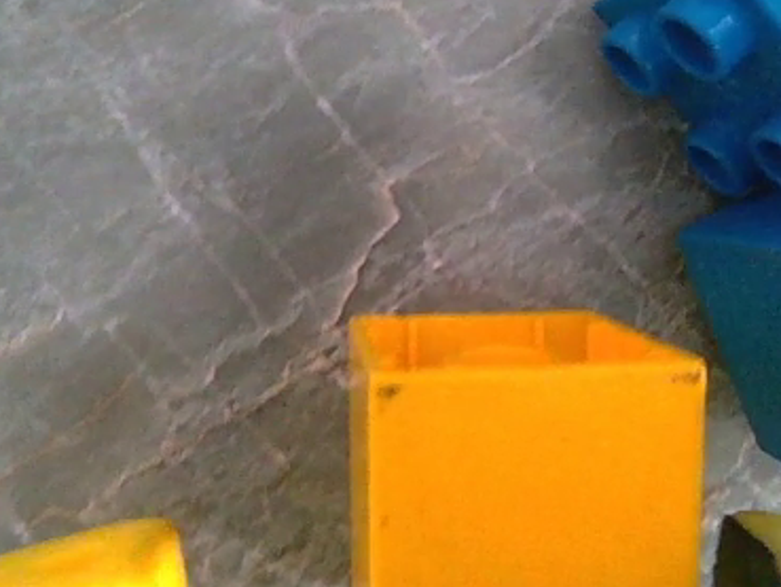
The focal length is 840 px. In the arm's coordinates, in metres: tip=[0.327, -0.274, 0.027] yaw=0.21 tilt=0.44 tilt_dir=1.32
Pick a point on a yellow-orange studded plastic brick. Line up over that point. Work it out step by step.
Yellow-orange studded plastic brick: at (530, 443)
Going straight down, the gripper lands at: (442, 558)
Offset right in the image ≈ 0.006 m
Offset up in the image ≈ 0.017 m
Image right, in the arm's axes = (cos(yaw), sin(yaw)) = (cos(0.21), sin(0.21)) = (0.978, 0.208)
Image up, in the arm's axes = (-sin(yaw), cos(yaw)) = (-0.208, 0.978)
Move = offset right × image right + offset up × image up = 0.006 × (0.978, 0.208) + 0.017 × (-0.208, 0.978) = (0.002, 0.018) m
New position = tip + move = (0.327, -0.274) + (0.002, 0.018) = (0.329, -0.256) m
Length of the move = √(0.002² + 0.018²) = 0.018 m
Lined up before moving (within 0.02 m)? 0.018 < 0.02, so yes
